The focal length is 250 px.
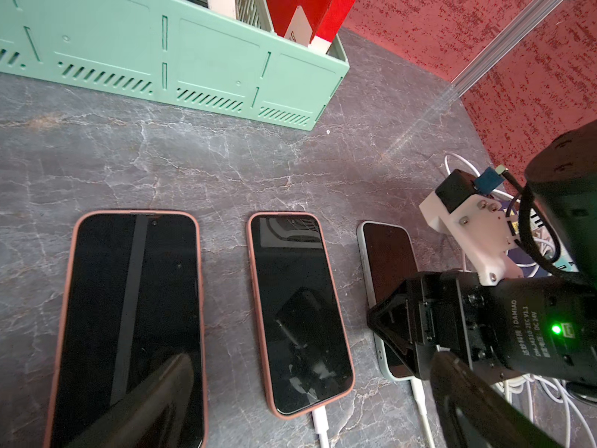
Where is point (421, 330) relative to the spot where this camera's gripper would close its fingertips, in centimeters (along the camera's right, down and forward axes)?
(8.0, 1.9, 7.4)

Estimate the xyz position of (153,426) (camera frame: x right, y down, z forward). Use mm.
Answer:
(-43, 57, 79)

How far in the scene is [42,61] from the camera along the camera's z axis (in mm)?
196

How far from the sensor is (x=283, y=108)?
28.2cm

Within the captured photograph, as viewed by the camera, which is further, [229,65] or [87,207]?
[229,65]

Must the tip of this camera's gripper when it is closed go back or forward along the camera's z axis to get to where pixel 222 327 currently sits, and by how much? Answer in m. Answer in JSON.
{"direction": "forward", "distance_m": 0.094}

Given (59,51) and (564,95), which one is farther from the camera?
(564,95)

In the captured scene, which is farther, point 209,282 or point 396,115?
point 396,115

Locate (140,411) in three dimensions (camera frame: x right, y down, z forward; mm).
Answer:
(-43, 48, 71)

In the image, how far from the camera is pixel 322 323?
0.708 ft

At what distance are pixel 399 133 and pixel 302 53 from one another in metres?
0.258

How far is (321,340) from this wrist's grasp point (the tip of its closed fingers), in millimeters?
121

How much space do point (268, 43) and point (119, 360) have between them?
0.241 metres

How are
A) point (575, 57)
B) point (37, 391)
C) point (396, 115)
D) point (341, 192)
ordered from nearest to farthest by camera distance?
1. point (37, 391)
2. point (341, 192)
3. point (396, 115)
4. point (575, 57)

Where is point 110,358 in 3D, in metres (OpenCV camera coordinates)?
(-0.108, 0.073, 0.152)

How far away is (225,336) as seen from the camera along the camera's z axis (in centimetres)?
18.8

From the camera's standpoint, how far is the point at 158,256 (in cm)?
18.3

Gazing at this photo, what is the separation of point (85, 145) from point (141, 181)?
4.6cm

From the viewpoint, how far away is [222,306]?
0.196m

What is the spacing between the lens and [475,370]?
150 millimetres

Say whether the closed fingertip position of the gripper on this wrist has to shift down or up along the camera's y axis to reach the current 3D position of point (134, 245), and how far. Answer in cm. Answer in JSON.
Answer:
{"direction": "up", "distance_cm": 3.6}

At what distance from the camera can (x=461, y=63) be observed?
2.108 ft

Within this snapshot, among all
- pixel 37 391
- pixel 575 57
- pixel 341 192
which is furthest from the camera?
pixel 575 57

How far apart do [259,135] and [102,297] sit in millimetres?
197

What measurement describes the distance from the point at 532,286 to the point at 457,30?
662mm

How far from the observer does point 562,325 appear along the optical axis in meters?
0.127

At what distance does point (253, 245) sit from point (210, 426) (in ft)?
0.386
